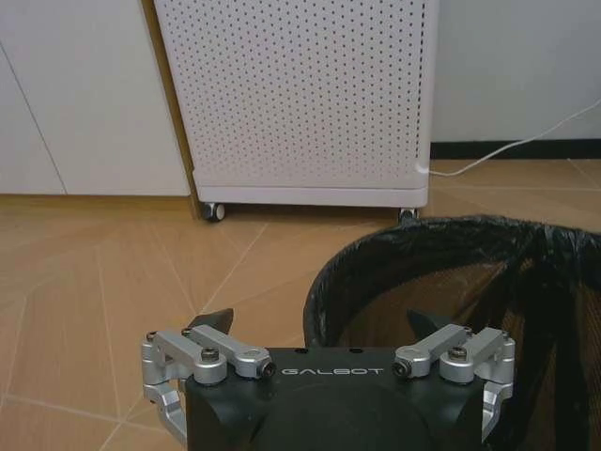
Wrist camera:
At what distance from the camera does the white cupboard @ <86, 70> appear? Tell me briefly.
The camera sees the white cupboard @ <86, 70> at a depth of 828 millimetres.
